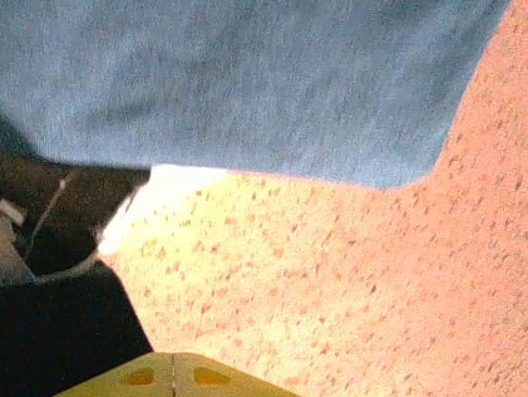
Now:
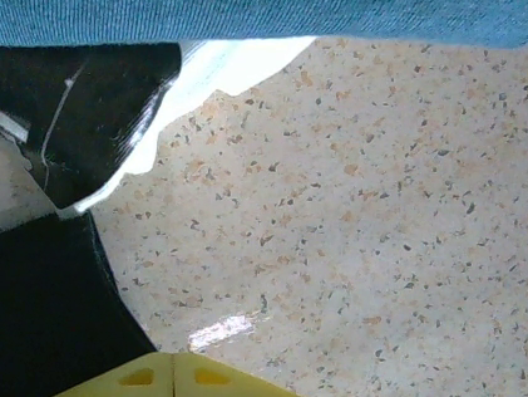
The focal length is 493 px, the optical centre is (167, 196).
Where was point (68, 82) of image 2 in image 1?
[61, 182]
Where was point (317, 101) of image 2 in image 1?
[253, 196]
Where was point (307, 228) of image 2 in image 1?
[241, 300]
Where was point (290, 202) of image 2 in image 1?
[227, 278]
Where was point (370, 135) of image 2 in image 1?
[294, 225]
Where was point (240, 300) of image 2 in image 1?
hidden
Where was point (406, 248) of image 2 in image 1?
[321, 320]
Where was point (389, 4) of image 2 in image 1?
[297, 160]
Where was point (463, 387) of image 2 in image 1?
out of view
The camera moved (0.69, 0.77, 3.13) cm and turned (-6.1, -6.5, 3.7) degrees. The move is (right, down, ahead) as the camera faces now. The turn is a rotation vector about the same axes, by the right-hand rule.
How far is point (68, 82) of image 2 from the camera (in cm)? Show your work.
Match in image 1: (61, 182)
Lens distortion: small
Without the rotation = (61, 182) rotated by (6.1, 6.5, -3.7) degrees = (115, 135)
Parallax in y = 135 - 82 = 53 px
Pixels from centre = 135 - 196 = -61 px
Depth = (focal length * move down - pixels from centre * move ahead) / parallax = (493 * 0.77 - (-61) * 3.13) / 53 = (379.61 - (-190.93)) / 53 = 570.54 / 53 = 10.8 cm
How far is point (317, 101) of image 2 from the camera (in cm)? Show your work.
Match in image 1: (253, 196)
Lens distortion: small
Without the rotation = (253, 196) rotated by (6.1, 6.5, -3.7) degrees = (311, 135)
Parallax in y = 135 - 101 = 34 px
Pixels from centre = 135 - 196 = -61 px
Depth = (focal length * move down - pixels from centre * move ahead) / parallax = (493 * 0.77 - (-61) * 3.13) / 34 = (379.61 - (-190.93)) / 34 = 570.54 / 34 = 16.8 cm
